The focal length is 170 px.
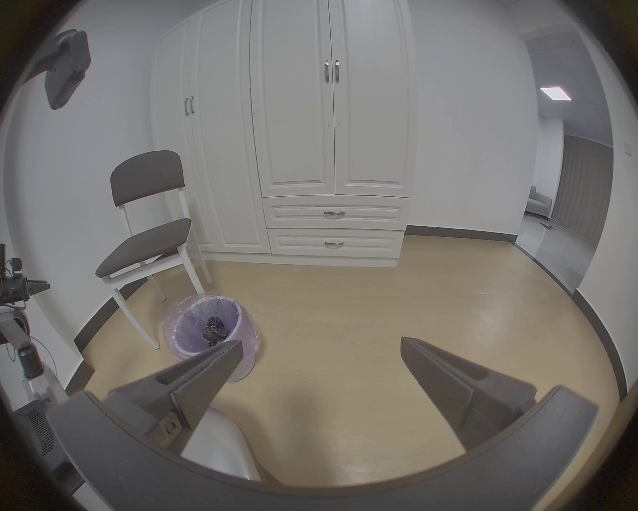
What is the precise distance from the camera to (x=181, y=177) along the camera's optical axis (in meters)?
0.657

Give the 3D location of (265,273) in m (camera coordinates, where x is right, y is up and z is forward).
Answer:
(-0.333, -0.109, 1.055)

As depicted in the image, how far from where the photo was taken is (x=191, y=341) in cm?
44.0

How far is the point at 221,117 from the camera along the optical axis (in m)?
0.682

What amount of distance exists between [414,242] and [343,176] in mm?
911

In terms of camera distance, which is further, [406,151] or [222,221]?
[222,221]

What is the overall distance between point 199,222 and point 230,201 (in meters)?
0.326

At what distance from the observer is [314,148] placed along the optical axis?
746 millimetres

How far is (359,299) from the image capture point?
2.736 feet

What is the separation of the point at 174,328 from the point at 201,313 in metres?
0.111

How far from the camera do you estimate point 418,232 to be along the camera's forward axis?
1.443 meters

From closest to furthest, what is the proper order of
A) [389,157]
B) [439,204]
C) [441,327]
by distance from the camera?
[441,327] < [389,157] < [439,204]

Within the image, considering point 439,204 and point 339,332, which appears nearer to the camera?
point 339,332

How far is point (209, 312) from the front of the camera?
0.523m

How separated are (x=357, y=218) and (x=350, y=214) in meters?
0.046

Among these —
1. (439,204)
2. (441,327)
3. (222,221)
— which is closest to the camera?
(441,327)

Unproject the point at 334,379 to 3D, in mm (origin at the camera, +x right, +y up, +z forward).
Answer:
(55, -420, 509)

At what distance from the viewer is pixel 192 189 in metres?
0.907

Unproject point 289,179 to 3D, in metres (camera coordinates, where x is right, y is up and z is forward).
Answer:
(-0.150, 0.391, 0.839)

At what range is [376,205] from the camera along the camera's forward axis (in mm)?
849

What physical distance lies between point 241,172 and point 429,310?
1.202 metres

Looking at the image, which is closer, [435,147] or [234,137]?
[234,137]

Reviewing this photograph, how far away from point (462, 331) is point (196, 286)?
3.773ft
